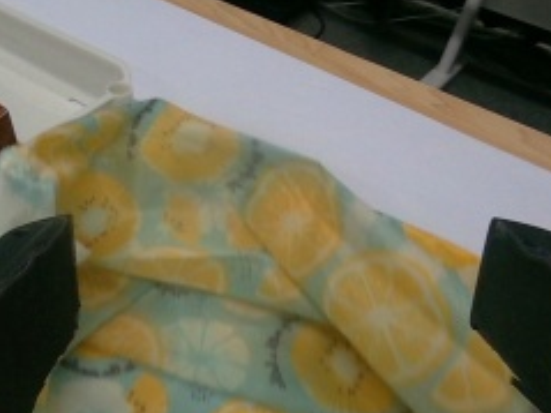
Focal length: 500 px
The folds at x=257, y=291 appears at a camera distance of 22.5 centimeters.
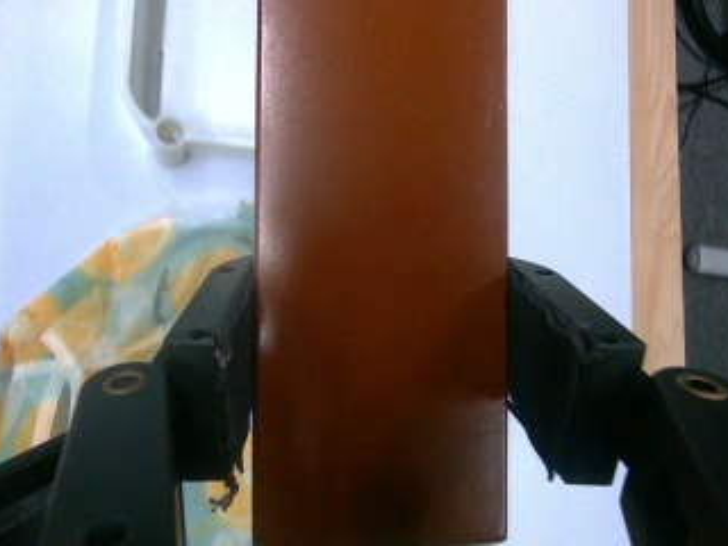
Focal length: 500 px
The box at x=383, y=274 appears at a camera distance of 9.0 centimeters.
